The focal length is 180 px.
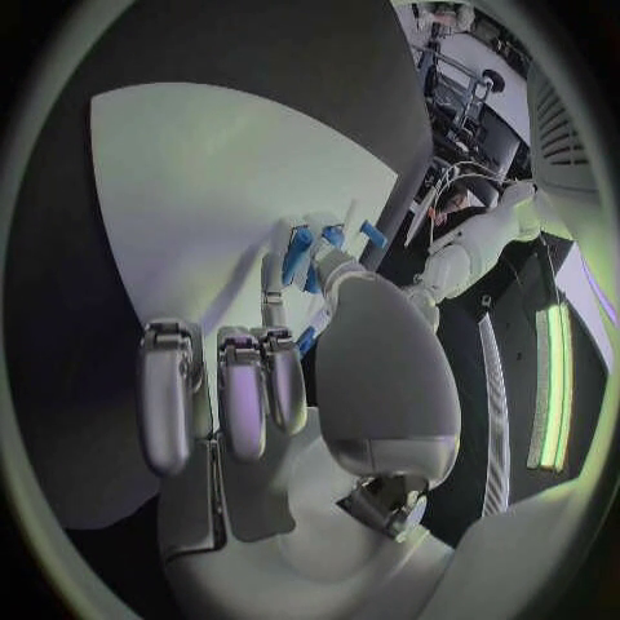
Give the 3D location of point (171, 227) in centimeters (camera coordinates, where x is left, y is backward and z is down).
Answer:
(7.1, -7.2, -3.4)

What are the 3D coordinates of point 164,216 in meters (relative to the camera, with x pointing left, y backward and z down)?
(0.071, -0.066, -0.037)

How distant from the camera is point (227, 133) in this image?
0.067 m

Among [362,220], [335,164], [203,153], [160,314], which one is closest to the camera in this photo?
[203,153]

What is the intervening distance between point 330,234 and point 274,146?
0.083 metres

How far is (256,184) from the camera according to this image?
9.8 centimetres

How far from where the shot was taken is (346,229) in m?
0.226

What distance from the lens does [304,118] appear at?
91 millimetres

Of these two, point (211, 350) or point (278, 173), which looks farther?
point (211, 350)

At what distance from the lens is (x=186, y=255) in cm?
8.8

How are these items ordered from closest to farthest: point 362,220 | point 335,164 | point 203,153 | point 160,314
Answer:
1. point 203,153
2. point 160,314
3. point 335,164
4. point 362,220

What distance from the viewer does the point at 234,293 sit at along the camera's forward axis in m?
0.140

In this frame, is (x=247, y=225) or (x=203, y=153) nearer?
(x=203, y=153)

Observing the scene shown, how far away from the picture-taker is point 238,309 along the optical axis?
15.5 centimetres

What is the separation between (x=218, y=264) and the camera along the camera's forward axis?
11.1cm

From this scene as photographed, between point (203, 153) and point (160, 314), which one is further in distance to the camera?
point (160, 314)

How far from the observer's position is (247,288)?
0.149 m

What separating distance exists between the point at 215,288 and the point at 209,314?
2.1 cm

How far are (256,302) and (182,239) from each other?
0.097 metres

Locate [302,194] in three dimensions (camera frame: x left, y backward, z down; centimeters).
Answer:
(0.3, -13.6, -7.8)

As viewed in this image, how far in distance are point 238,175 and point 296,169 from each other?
0.157 feet

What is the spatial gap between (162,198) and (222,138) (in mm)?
38

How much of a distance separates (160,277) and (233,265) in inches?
2.09
